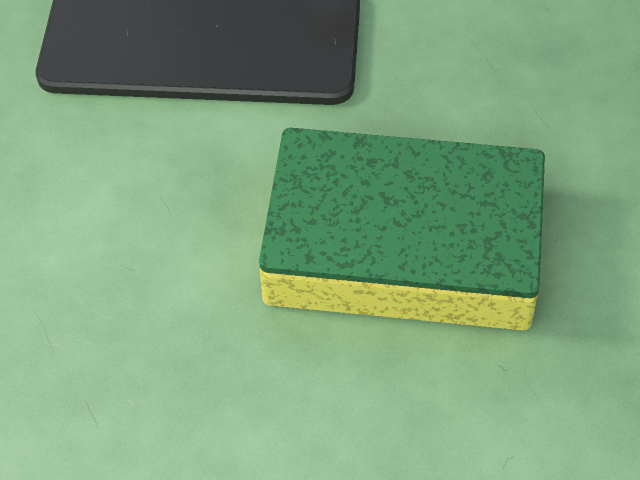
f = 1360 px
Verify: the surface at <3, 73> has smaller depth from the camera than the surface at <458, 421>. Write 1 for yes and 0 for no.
0
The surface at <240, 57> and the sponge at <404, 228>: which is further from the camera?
surface at <240, 57>
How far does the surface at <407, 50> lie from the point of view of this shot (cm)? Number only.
66.4
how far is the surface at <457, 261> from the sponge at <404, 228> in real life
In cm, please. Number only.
2.7
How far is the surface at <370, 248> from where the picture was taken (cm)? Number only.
55.8
